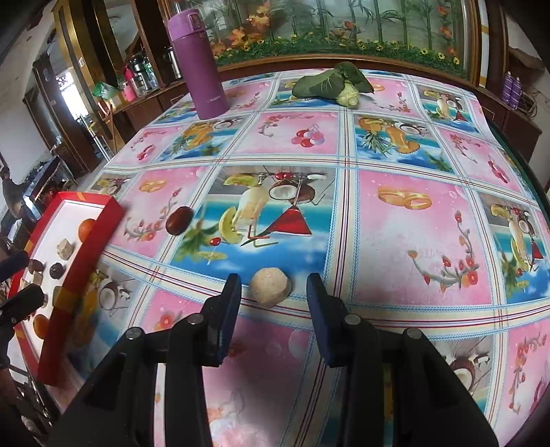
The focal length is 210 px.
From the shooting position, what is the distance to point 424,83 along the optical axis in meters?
0.279

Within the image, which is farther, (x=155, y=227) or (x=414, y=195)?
(x=155, y=227)

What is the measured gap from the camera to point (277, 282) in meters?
0.125

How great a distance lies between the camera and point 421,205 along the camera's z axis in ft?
0.503

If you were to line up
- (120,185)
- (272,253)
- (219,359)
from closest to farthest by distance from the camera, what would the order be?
1. (219,359)
2. (272,253)
3. (120,185)

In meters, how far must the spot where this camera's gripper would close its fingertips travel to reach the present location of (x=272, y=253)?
0.029

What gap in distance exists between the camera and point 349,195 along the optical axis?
0.569ft

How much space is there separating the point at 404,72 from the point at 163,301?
1287 millimetres

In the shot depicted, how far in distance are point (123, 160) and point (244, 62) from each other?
3.439 feet

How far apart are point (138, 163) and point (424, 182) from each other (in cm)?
41.8

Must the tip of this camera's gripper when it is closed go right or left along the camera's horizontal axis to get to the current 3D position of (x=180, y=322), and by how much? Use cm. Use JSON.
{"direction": "left", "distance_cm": 3.8}

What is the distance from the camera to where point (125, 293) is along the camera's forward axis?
0.497ft

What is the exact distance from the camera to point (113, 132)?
4.742 ft

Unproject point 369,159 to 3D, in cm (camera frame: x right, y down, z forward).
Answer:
(10.3, -7.1, 20.0)

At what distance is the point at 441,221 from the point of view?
13.9cm

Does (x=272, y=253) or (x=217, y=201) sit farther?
(x=217, y=201)

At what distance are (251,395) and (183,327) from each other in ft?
0.223

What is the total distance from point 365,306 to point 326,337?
0.185 ft

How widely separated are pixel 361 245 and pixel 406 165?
12.0cm

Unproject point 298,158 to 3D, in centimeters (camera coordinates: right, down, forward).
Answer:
(2.8, -7.3, 21.8)

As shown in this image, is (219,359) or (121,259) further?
(121,259)

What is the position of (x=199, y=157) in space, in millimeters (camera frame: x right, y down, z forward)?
(-96, -92, 259)

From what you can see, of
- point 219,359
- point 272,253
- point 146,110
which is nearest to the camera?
point 219,359

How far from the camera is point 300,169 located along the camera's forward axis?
0.674ft

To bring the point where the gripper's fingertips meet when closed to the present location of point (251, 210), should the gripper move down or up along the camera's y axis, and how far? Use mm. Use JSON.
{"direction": "up", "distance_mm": 51}

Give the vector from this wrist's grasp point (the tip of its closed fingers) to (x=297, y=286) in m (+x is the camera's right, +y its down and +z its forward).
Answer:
(0.015, 0.002, 0.006)

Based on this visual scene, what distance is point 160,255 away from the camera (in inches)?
6.72
